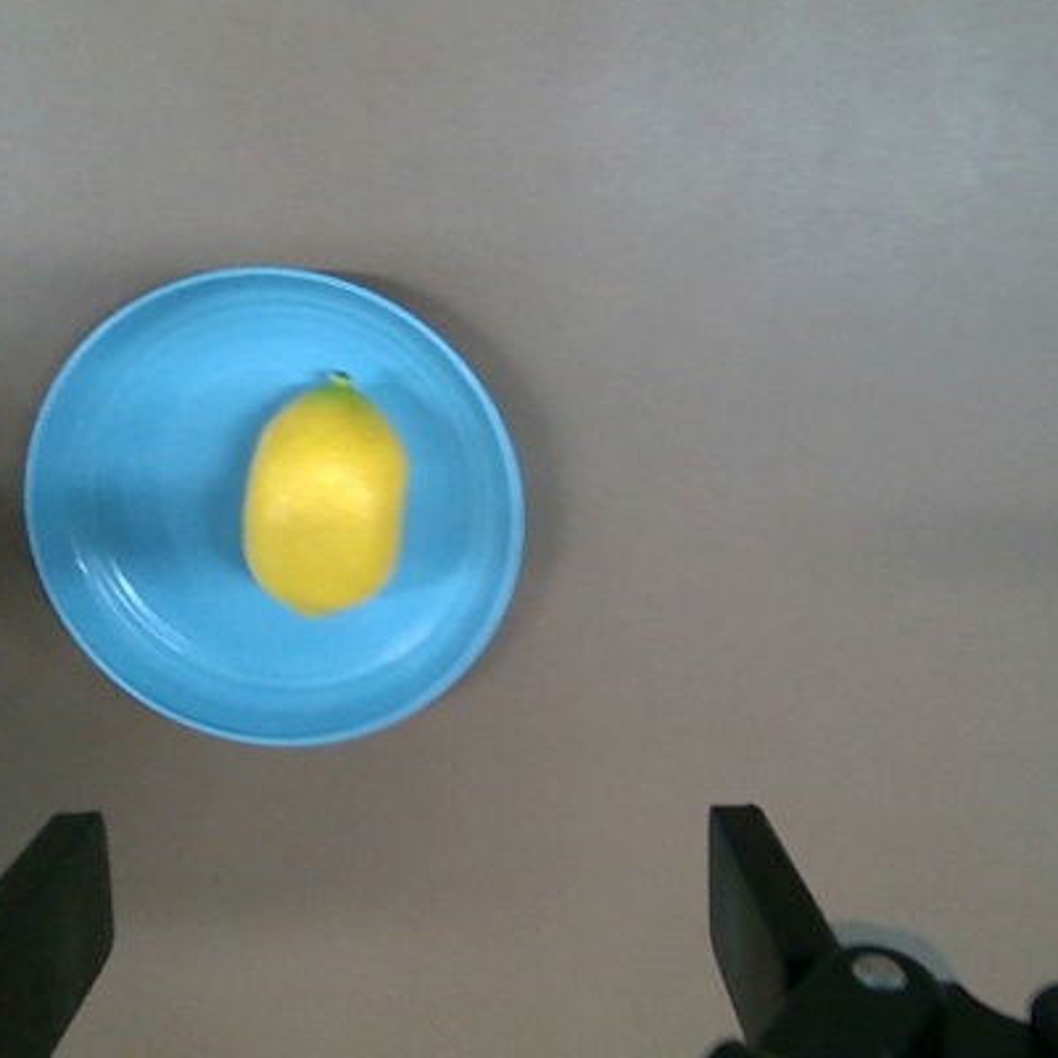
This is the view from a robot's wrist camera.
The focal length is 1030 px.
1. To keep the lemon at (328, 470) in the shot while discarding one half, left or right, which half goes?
right
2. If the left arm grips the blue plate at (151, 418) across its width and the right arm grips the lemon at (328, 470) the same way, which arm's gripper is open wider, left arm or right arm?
left arm
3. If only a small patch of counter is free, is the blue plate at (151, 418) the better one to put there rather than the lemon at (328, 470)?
no
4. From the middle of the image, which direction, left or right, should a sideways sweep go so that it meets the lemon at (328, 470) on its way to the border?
left
